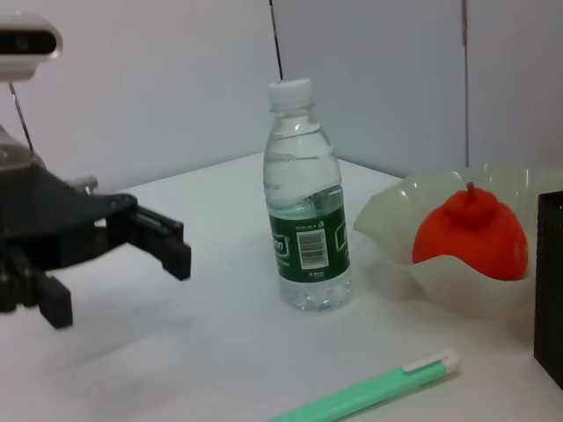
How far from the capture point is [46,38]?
34.7cm

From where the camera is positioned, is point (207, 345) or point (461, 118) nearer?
point (207, 345)

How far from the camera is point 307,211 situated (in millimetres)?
390

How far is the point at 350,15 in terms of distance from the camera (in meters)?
0.698

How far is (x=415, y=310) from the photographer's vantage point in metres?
0.410

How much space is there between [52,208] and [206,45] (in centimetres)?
59.2

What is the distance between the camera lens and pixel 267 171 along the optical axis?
39.7 centimetres

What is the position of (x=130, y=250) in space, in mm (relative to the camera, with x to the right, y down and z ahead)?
(-175, 42, 597)

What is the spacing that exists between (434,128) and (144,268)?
1.191 ft

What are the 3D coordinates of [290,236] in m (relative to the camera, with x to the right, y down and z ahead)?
(0.002, 0.019, 0.400)

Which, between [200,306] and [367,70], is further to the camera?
[367,70]

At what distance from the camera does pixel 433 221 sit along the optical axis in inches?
16.83

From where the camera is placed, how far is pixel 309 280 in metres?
0.411

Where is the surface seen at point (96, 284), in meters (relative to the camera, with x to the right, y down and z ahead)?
(-0.189, 0.071, 0.529)

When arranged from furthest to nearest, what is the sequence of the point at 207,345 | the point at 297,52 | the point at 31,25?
the point at 297,52 → the point at 207,345 → the point at 31,25

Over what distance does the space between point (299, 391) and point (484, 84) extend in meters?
0.372

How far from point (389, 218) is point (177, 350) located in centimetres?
21.2

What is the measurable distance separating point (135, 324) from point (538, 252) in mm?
313

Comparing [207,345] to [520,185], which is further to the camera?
[520,185]

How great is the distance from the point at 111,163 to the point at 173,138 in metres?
0.104

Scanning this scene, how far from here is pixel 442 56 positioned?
0.583m

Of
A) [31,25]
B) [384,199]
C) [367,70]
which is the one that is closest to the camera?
[31,25]

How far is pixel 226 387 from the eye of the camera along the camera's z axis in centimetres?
35.7
